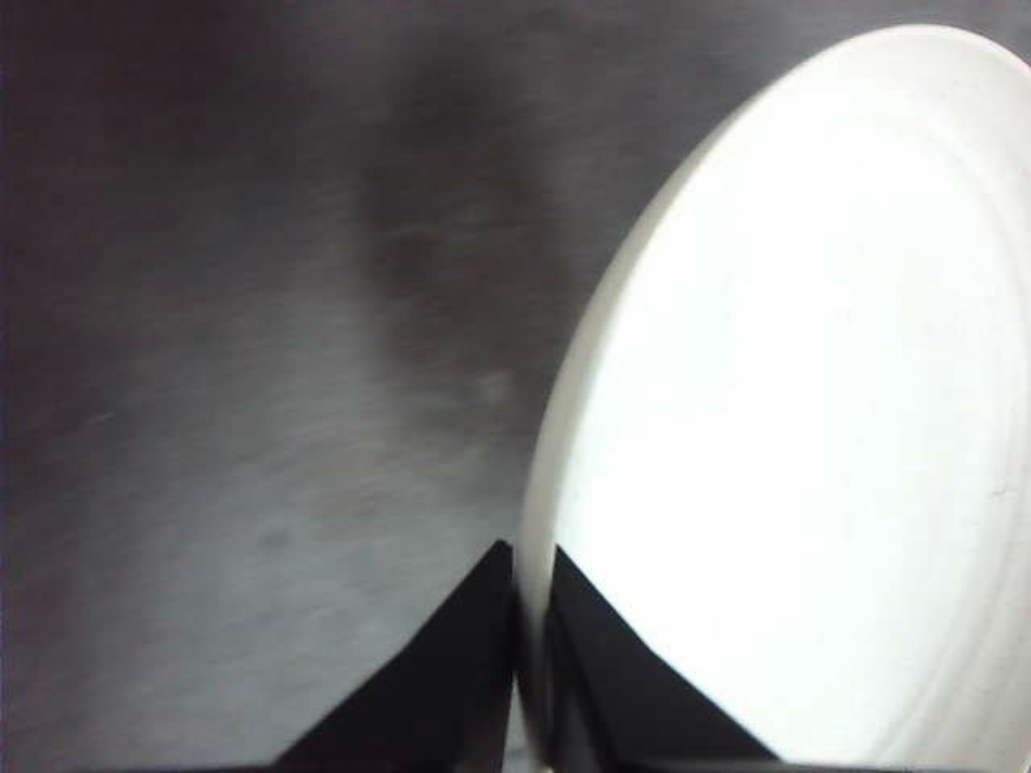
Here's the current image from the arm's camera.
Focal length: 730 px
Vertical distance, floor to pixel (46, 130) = 0 cm
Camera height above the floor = 24 cm
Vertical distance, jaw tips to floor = 13 cm
